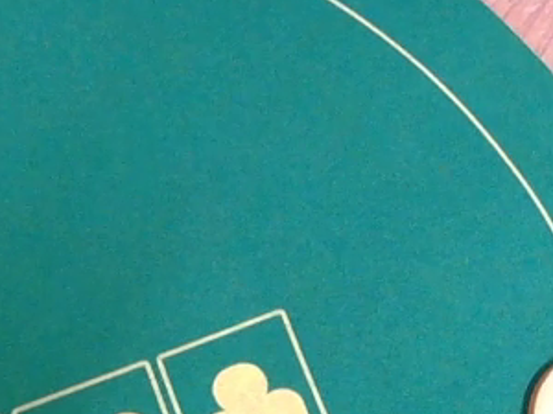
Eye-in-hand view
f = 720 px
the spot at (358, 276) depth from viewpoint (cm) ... 23.5
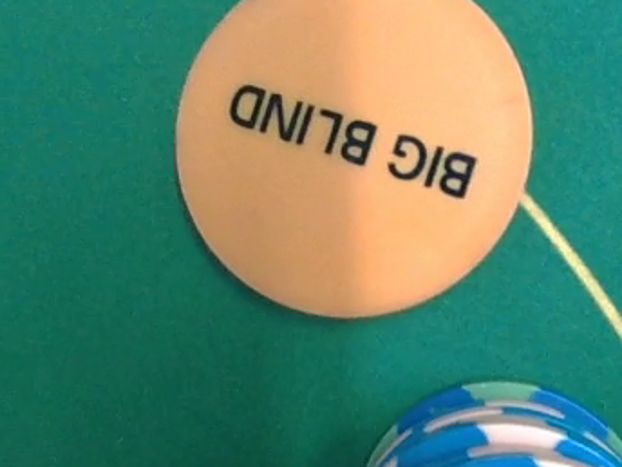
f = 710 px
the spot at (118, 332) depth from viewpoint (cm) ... 10.6
